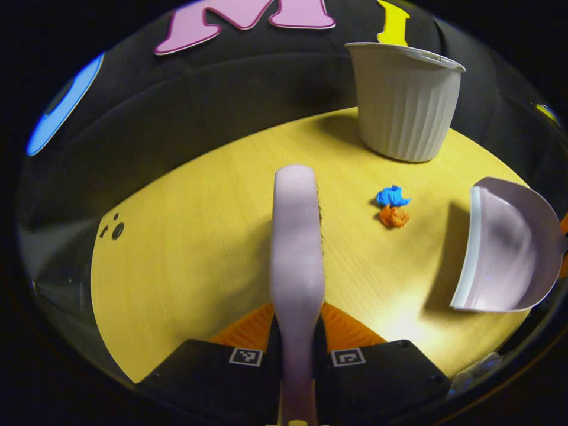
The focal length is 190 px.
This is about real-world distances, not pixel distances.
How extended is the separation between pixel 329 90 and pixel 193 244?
0.473 metres

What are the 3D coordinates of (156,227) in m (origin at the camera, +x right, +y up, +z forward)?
(-0.233, -0.028, 0.287)

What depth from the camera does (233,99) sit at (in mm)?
308

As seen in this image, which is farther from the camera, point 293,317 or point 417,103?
point 417,103

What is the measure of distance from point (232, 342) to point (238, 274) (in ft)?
0.427

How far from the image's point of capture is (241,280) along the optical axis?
20.1 cm

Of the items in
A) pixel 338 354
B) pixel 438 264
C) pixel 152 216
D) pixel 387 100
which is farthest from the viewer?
pixel 152 216

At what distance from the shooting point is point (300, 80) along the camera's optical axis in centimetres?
32.1

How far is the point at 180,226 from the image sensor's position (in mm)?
276

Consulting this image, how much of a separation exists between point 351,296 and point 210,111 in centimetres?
42.2

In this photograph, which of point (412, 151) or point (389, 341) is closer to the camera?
point (389, 341)

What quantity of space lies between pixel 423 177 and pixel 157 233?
46.3 centimetres

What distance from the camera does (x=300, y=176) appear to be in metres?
0.140

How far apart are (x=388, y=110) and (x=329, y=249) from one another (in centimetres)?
25.3

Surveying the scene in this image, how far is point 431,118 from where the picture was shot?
186 mm

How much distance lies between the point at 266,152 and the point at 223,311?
0.313 meters

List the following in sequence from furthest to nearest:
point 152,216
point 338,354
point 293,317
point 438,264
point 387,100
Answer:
point 152,216, point 387,100, point 438,264, point 293,317, point 338,354

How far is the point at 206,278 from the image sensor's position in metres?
0.210

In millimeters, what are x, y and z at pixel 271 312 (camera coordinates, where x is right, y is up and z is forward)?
(-10, -81, 120)

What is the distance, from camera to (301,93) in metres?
0.357

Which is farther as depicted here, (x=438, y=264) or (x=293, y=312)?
(x=438, y=264)

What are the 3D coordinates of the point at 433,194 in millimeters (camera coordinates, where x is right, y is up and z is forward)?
(220, 32, 216)

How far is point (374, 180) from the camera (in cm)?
25.5
